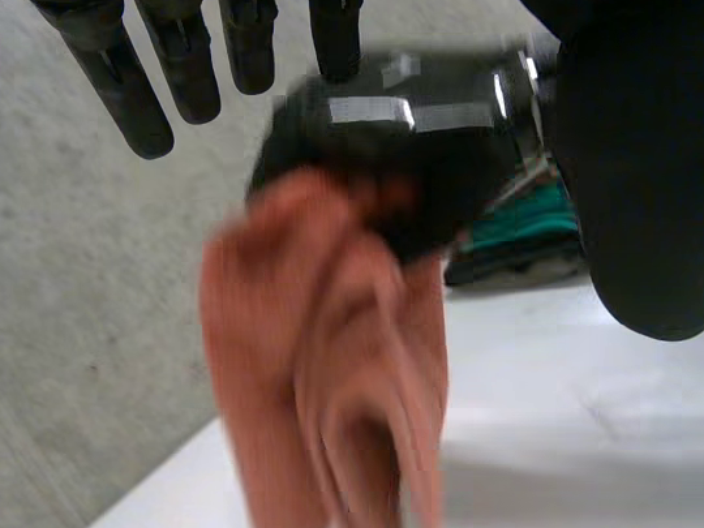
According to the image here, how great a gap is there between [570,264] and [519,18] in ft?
4.578

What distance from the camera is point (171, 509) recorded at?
53.3 centimetres

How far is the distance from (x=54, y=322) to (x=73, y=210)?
0.137m

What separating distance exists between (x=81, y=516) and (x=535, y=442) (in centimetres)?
50.9

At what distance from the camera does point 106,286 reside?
63.4cm

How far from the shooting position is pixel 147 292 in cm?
67.0

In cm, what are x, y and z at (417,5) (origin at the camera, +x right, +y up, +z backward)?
(16.1, 63.4, -125.3)

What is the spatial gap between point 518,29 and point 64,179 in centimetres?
154.1

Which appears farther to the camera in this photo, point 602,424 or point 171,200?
point 171,200

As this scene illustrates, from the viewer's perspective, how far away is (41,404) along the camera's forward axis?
565 millimetres

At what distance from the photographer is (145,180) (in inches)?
27.24

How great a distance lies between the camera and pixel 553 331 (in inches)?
20.75

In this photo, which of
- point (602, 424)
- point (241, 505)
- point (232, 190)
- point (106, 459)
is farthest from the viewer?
point (232, 190)

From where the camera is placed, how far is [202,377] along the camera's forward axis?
709mm

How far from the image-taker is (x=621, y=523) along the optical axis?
298mm

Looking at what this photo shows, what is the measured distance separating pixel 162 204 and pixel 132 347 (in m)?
0.198

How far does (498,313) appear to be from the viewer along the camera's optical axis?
0.617 m

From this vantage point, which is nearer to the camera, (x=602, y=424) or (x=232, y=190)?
(x=602, y=424)

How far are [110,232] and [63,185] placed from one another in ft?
0.251

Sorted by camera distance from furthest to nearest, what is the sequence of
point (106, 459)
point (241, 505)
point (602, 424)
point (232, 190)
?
point (232, 190)
point (106, 459)
point (241, 505)
point (602, 424)

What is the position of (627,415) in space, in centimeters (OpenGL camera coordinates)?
(20.3, -11.2, -37.5)

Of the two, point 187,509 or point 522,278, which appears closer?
point 187,509

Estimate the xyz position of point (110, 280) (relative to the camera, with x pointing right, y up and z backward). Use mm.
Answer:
(-304, -21, -639)
